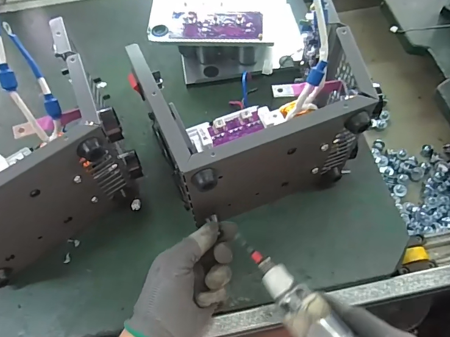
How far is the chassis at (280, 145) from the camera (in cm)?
42.9
